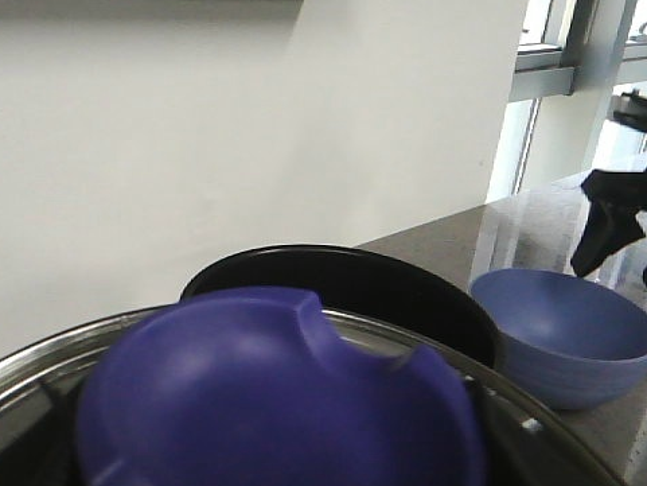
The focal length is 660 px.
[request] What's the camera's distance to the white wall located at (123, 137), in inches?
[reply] ~19.8 in
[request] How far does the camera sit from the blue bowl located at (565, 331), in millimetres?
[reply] ~607 mm
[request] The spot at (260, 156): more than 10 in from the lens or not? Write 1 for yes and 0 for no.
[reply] 1
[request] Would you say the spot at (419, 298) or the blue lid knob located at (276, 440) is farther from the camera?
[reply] the spot at (419, 298)
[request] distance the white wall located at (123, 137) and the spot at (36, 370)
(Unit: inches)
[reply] ~14.4 in
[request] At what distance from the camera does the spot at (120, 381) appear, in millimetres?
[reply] ~104 mm
